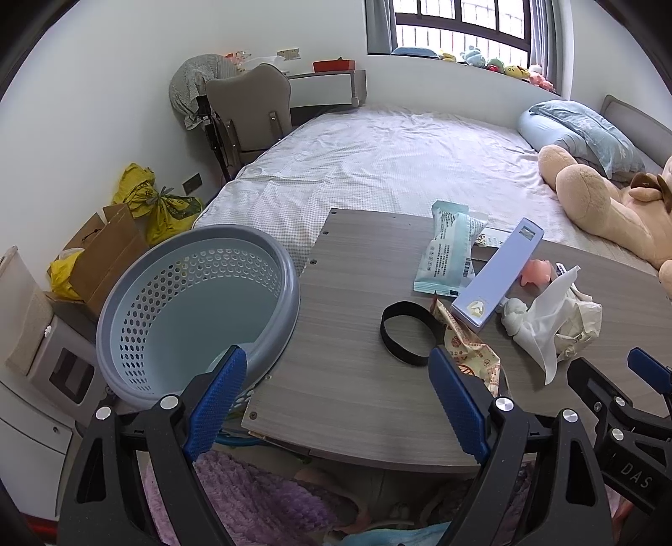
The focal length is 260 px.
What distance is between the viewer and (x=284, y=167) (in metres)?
0.716

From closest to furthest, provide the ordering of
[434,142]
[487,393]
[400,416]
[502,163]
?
[487,393], [400,416], [502,163], [434,142]

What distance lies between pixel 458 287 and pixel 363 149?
717mm

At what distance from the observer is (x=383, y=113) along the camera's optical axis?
120.1 cm

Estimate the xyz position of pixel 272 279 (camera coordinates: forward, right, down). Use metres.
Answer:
(0.334, -0.085, -0.009)

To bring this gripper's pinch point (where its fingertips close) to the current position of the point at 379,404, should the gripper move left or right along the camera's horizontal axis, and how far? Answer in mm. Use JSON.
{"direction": "right", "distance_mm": 34}

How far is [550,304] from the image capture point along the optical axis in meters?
0.182

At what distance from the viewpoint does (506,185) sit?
0.620 meters

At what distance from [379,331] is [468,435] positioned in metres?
0.170

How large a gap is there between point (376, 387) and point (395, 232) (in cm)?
20.5

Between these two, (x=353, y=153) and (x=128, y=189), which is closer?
(x=353, y=153)

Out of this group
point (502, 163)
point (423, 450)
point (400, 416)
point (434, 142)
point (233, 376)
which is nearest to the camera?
point (233, 376)

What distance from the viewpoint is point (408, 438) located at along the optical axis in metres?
0.169

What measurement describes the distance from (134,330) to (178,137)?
4.794 feet

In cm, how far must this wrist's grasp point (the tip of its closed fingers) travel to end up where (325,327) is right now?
11.3

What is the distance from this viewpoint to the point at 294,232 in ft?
1.647

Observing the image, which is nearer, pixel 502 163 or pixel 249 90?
pixel 502 163

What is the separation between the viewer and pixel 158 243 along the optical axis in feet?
3.598

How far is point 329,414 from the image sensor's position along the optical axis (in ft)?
0.615

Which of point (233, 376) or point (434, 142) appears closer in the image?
point (233, 376)

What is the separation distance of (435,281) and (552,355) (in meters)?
0.146

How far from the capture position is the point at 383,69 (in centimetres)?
121.4

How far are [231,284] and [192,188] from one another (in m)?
1.435

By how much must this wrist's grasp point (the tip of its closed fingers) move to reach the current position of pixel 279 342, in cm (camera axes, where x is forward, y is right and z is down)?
(8.7, -5.0, 1.4)

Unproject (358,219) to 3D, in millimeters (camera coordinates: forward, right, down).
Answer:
(353, 30, -94)

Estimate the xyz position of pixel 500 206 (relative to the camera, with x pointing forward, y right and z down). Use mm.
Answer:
(535, 412, -202)

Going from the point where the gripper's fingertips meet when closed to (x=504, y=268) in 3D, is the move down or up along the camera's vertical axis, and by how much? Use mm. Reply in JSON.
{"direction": "up", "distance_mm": 52}
